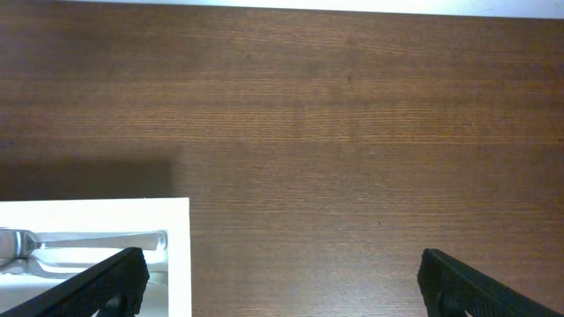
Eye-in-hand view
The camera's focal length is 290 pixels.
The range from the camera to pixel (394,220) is 11.8in.
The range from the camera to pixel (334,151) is 12.0in.
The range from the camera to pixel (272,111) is 12.0in.
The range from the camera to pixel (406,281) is 11.5in.
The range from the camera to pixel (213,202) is 11.5in.
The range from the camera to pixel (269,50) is 12.3in.
